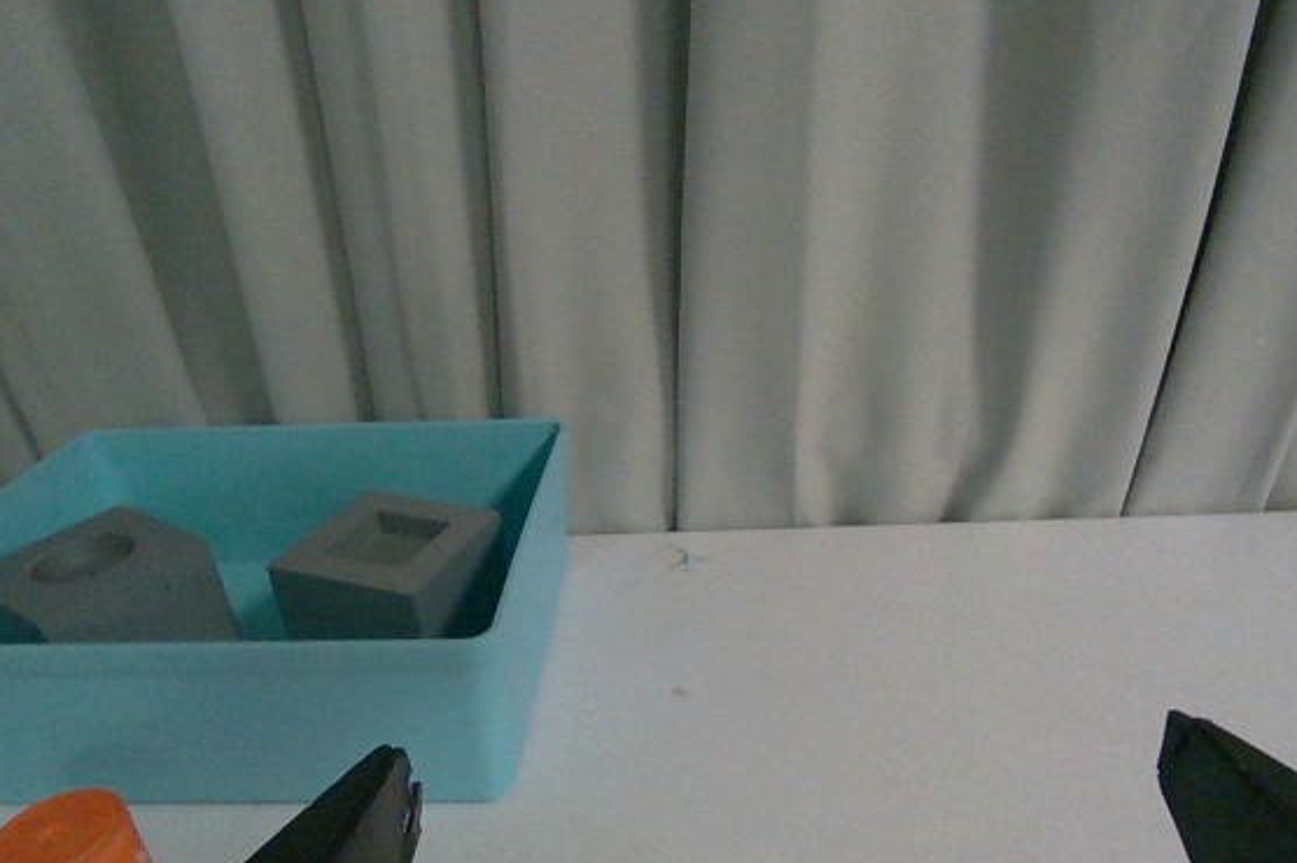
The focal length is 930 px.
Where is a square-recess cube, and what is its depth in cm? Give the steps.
Pixel: (388, 570)
Opposite edges: (271, 565), (479, 565)
Span in the image = 479 - 271 = 208 px
Physical span ≈ 10.7 cm
Depth = focal length × physical span / span in the image = 930 × 10.7 / 208 = 47.8 cm
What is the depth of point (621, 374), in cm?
60.2
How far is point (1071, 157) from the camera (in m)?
0.53
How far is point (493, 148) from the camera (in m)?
0.52
